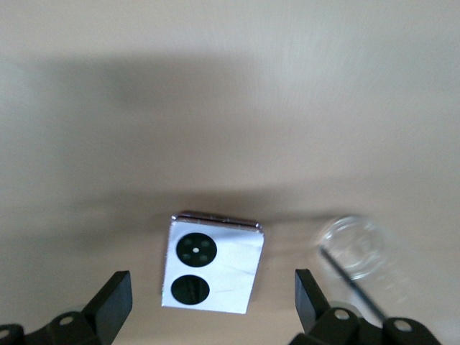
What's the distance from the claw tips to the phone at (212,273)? The phone at (212,273) is 79 millimeters away.
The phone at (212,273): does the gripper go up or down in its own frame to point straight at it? You'd move down.
